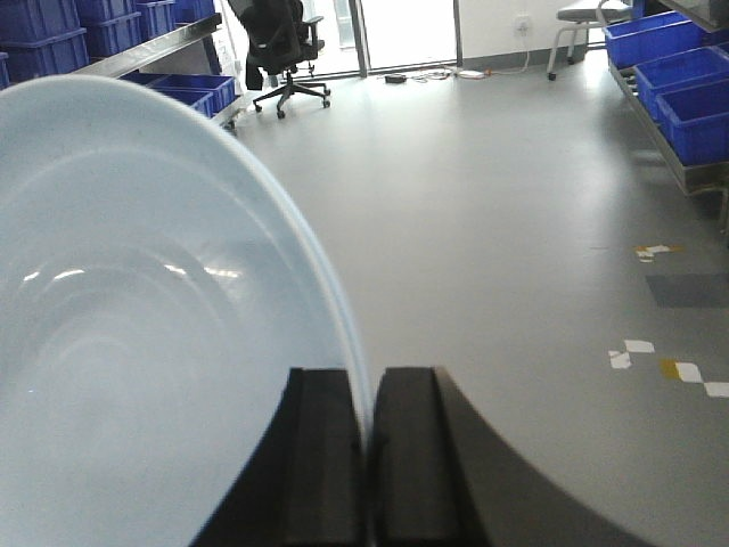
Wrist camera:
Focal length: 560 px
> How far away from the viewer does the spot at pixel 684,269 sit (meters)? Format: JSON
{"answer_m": 1.768}
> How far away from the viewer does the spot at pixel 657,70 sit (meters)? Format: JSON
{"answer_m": 2.545}
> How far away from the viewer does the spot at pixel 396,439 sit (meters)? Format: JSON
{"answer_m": 0.091}
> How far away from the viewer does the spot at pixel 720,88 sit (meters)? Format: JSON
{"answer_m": 2.065}
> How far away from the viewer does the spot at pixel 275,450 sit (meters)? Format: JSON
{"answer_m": 0.087}
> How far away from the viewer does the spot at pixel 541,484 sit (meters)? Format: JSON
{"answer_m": 0.075}
